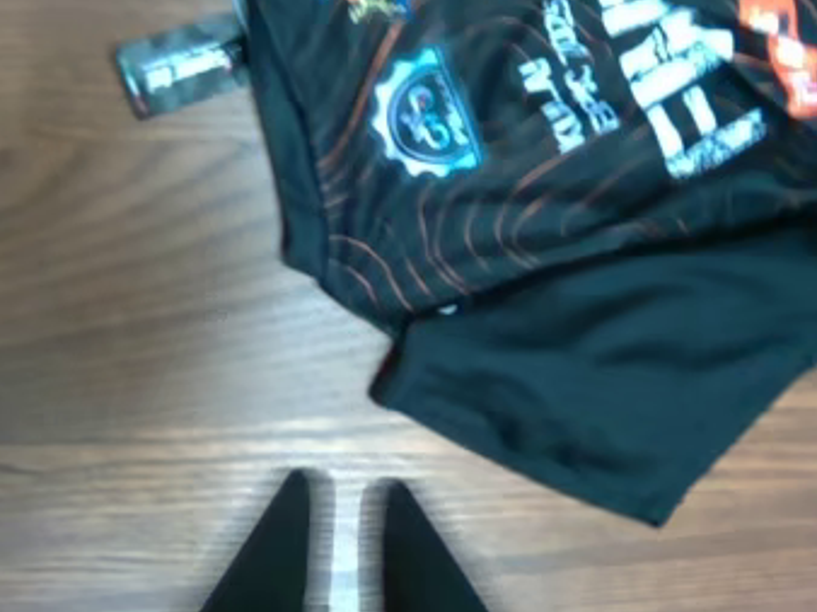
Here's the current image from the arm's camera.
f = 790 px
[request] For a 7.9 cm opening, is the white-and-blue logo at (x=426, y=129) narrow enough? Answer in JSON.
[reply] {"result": true}
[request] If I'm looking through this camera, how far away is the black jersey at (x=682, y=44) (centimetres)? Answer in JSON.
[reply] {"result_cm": 34.4}
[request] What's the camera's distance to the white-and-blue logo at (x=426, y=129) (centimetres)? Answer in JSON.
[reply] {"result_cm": 32.9}
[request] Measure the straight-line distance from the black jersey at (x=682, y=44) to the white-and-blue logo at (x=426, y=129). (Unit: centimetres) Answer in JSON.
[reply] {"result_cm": 12.2}
